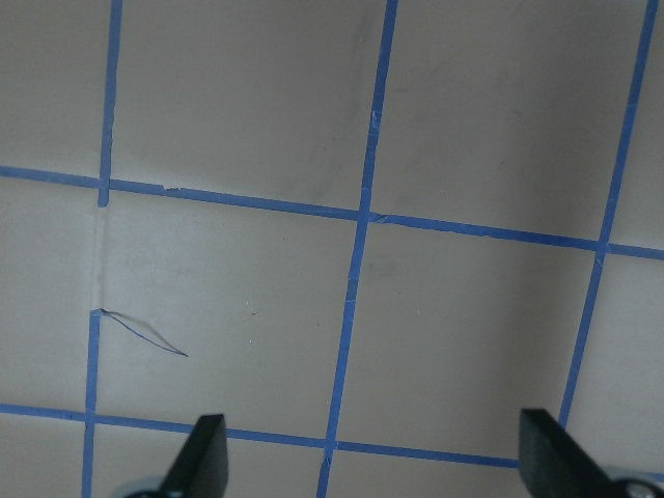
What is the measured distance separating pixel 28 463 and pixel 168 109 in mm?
393

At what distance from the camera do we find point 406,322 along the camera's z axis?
0.484m

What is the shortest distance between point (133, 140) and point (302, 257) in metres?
0.191

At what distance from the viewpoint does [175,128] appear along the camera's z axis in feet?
1.467

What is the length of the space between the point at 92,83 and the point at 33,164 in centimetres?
9.5

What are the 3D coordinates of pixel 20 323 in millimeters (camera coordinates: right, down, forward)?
(-310, 73, 474)

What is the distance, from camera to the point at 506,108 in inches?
17.78

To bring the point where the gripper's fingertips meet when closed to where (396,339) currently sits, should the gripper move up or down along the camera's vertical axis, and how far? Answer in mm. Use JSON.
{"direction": "down", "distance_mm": 34}

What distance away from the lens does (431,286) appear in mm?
478

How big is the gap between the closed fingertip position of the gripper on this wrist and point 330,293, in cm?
31.7

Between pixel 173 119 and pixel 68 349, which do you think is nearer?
pixel 173 119

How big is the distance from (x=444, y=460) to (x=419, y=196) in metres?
0.280

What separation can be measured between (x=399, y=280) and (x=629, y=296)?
9.18 inches

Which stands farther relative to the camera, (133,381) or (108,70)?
(133,381)

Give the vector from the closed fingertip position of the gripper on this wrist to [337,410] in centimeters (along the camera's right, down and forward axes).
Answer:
(-0.8, 10.9, 33.7)

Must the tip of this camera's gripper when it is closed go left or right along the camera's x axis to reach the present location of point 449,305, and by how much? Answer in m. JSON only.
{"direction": "right", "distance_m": 0.104}

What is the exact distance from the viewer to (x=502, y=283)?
1.573 feet

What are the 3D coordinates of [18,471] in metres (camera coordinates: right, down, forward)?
(-0.330, 0.233, 0.500)

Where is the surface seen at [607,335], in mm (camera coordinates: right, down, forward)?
(279, 88, 491)

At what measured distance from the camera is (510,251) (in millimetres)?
474

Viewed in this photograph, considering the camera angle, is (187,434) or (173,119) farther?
(187,434)

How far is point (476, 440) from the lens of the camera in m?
0.507

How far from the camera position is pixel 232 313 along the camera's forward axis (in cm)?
47.8

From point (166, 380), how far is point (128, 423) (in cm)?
6.3

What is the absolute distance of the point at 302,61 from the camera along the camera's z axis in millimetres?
440
